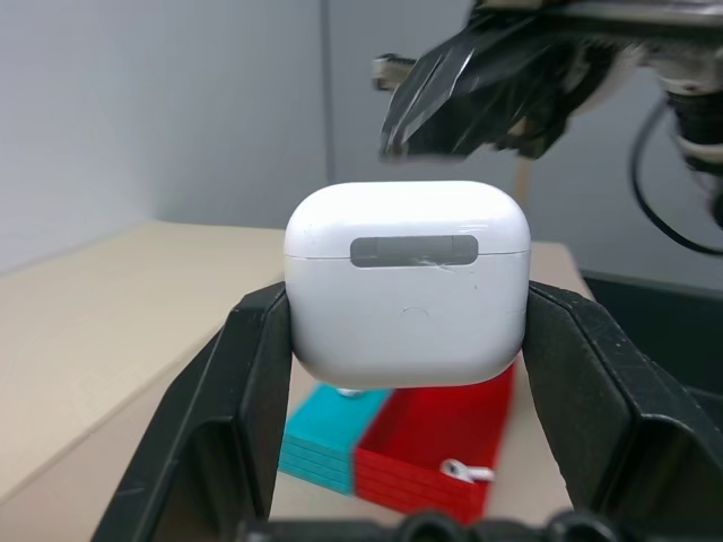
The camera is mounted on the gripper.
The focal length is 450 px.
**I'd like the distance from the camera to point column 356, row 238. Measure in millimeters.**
around 86 mm

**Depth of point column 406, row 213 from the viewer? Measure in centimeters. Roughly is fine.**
around 9 cm

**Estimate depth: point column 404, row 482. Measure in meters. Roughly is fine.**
around 0.24 m

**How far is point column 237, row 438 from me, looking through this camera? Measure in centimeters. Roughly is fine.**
around 6 cm

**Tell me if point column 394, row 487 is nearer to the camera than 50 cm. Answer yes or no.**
yes

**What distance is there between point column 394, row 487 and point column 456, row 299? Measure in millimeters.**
around 194 mm

